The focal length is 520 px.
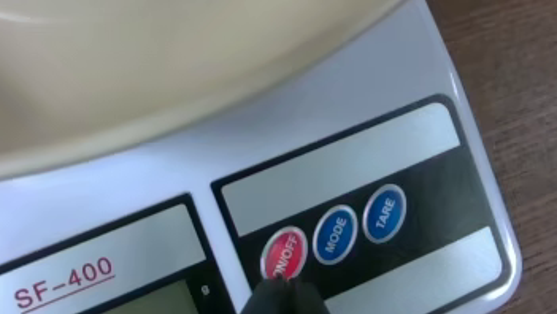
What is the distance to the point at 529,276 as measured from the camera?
15.8 cm

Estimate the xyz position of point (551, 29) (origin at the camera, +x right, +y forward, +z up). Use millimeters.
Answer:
(91, 167, 43)

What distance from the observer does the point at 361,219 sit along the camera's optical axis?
0.14 metres

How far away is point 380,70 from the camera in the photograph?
0.14 m

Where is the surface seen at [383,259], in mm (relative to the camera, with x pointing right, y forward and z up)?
(28, 136, -27)

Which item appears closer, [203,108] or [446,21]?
[203,108]

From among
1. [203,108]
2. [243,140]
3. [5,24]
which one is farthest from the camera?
[243,140]

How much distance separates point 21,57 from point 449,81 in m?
0.10

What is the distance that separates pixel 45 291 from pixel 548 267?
143 millimetres

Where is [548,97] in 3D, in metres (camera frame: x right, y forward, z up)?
(0.088, 0.164, 0.019)

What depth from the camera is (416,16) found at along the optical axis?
0.453 feet

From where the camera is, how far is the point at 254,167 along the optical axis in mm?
130

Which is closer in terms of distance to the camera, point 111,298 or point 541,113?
point 111,298

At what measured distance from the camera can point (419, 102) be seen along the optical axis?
136 mm

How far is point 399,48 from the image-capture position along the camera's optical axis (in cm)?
13.6

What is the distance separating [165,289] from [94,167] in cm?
3.4

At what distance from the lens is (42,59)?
10.5 centimetres

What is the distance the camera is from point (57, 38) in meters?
0.11

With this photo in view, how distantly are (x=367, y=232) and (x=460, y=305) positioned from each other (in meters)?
0.03

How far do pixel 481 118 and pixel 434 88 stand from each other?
1.32 inches

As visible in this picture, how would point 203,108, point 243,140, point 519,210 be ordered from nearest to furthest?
point 203,108
point 243,140
point 519,210

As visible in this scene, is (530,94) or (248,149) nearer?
(248,149)

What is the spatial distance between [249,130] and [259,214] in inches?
0.83
